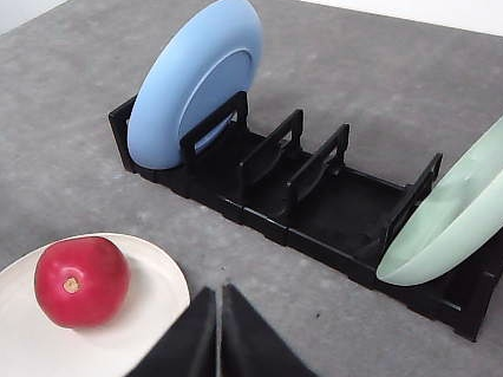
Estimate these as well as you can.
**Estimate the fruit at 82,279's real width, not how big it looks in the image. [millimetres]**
75 millimetres.

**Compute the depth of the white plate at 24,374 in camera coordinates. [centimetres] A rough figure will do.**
44 centimetres.

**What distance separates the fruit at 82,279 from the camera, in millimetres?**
419 millimetres.

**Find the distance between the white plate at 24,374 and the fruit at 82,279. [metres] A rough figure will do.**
0.10 metres.

